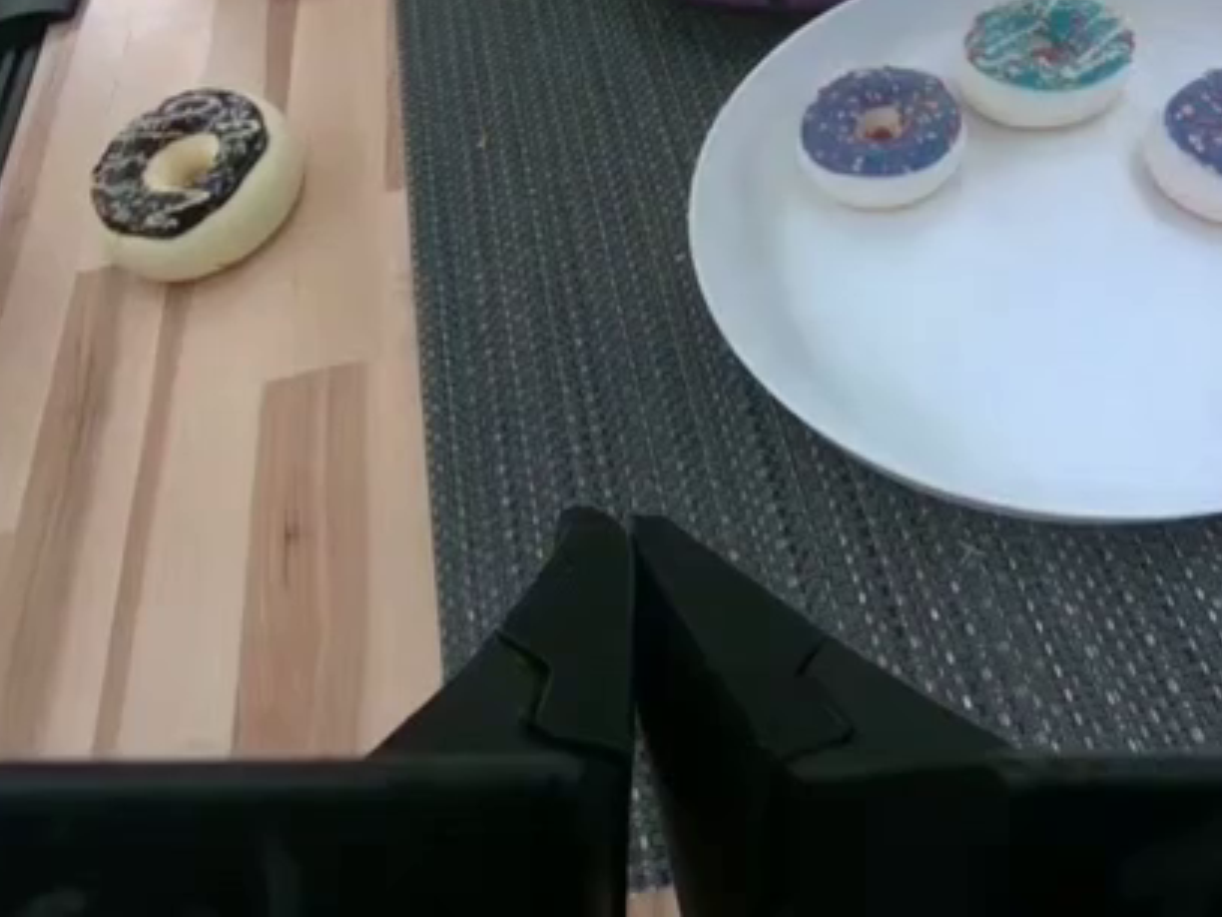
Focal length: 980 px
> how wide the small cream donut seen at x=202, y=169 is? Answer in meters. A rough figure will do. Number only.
0.08
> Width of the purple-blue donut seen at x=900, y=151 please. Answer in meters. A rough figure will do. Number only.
0.04
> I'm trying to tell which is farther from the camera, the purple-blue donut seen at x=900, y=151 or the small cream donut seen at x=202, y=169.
small cream donut
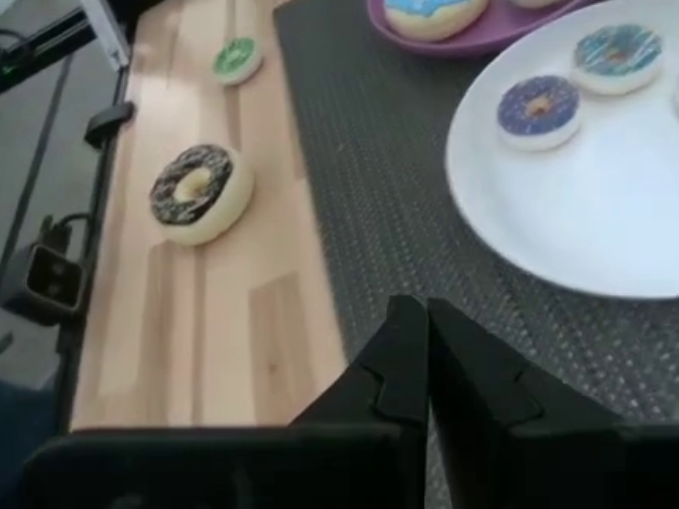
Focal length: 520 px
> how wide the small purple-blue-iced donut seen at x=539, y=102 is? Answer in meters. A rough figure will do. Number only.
0.05
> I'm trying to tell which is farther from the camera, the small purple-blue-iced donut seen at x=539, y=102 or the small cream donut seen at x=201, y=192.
small cream donut
